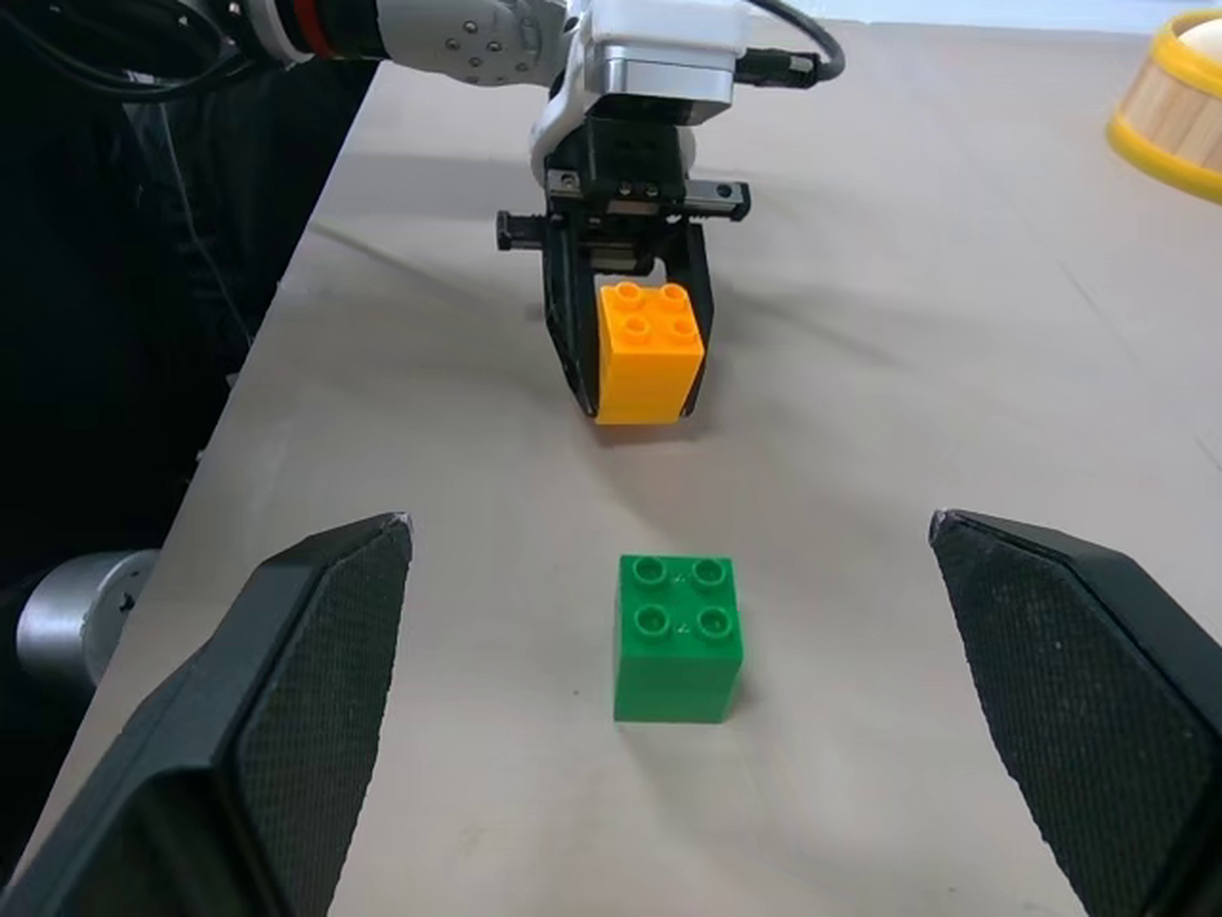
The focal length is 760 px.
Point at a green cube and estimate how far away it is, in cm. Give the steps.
Pixel: (676, 606)
Edge pixels: (617, 639), (741, 639)
Size in pixels = 741 - 617 = 124 px
Actual size: about 3.0 cm
Distance from the camera = focal length * actual size / size in pixels = 760 * 3.0 / 124 = 18.4 cm
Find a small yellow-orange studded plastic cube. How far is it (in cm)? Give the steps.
Pixel: (652, 348)
Edge pixels: (649, 424), (651, 290)
Size in pixels = sqrt((651 - 649)^2 + (424 - 290)^2) = 134 px
Actual size: about 4.5 cm
Distance from the camera = focal length * actual size / size in pixels = 760 * 4.5 / 134 = 25.5 cm
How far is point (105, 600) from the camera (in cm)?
24.4
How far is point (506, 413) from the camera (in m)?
0.288
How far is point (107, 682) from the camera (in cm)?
23.1
